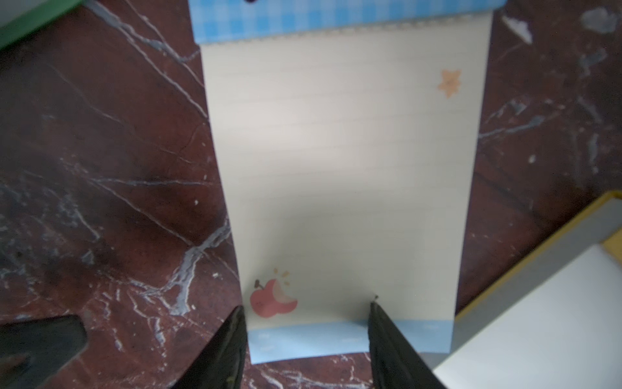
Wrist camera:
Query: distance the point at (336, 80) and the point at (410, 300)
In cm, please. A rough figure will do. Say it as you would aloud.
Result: Nine centimetres
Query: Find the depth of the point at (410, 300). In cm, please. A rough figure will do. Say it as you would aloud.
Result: Nine centimetres
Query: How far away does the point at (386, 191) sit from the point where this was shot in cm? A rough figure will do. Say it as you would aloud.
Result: Eight centimetres
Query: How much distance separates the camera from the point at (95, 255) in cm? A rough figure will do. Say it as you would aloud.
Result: Eleven centimetres
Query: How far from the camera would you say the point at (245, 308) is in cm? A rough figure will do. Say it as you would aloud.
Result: Ten centimetres
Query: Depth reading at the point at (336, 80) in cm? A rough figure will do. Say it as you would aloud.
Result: Seven centimetres
